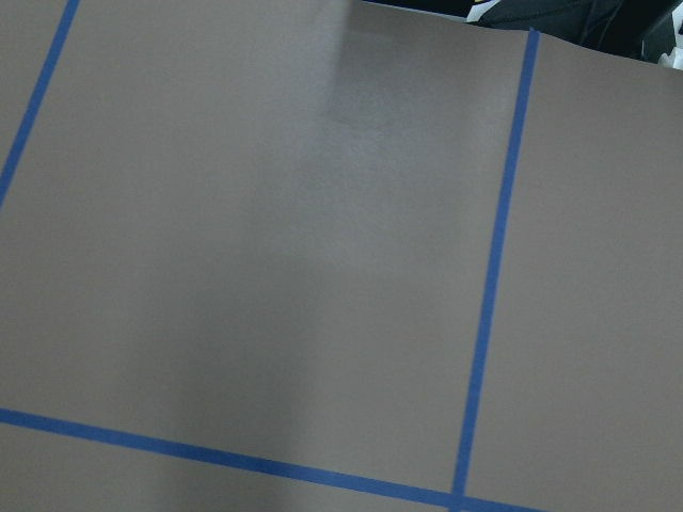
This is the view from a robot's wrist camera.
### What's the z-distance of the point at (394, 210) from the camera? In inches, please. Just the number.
16.0

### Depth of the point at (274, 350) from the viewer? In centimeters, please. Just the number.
38.0

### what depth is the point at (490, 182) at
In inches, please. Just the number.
16.4

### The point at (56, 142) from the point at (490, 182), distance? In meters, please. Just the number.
0.361

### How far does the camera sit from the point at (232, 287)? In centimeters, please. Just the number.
38.7

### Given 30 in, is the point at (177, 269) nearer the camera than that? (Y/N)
Y

